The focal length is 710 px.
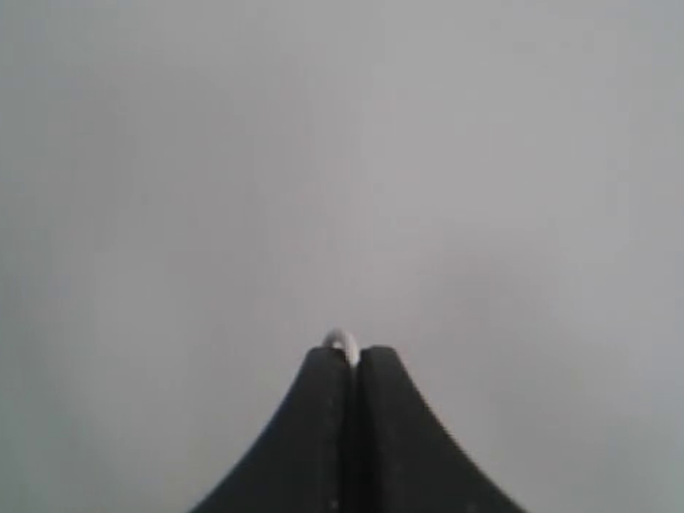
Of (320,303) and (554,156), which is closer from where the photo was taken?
(554,156)

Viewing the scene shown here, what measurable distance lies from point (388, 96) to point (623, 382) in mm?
256

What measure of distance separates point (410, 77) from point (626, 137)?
0.510 feet

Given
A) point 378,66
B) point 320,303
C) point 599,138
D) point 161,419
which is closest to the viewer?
point 599,138

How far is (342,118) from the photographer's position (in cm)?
54.2

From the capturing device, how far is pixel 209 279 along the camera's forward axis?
0.604 m

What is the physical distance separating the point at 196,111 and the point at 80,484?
36.1 centimetres

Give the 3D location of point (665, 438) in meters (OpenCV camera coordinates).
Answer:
(0.209, 0.117, 0.475)

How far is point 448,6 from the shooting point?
0.497m

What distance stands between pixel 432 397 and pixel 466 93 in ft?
0.744

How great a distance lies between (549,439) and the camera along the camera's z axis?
511 mm

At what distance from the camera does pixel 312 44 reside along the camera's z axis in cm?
54.0

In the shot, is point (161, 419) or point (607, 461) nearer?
point (607, 461)

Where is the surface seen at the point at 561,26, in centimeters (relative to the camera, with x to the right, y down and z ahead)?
(14.7, -15.3, 46.9)

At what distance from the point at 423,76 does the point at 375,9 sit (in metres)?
0.062

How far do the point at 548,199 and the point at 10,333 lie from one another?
50.5 centimetres

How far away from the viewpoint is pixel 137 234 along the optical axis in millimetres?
618

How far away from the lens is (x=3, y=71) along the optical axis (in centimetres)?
63.5

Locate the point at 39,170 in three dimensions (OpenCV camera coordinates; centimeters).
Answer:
(-27.1, -7.7, 64.4)

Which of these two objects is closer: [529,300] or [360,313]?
[529,300]

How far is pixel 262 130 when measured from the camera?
566 mm

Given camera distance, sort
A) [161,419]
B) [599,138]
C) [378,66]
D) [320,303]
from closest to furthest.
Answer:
1. [599,138]
2. [378,66]
3. [320,303]
4. [161,419]

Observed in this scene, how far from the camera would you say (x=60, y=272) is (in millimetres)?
653
